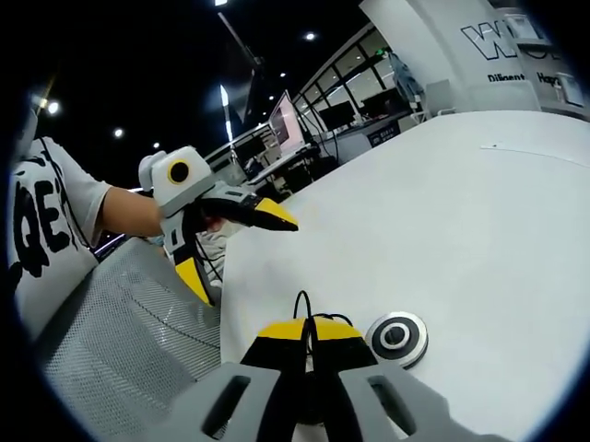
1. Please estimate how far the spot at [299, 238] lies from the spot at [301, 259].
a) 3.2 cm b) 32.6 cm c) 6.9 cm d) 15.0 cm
c
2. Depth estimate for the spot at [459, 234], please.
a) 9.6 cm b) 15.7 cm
b
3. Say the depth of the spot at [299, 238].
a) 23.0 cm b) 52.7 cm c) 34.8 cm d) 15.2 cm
c
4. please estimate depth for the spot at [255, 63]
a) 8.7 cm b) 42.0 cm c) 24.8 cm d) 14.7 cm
b
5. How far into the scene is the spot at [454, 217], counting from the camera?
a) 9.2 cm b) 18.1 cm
b
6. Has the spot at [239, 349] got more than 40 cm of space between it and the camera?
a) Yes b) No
b
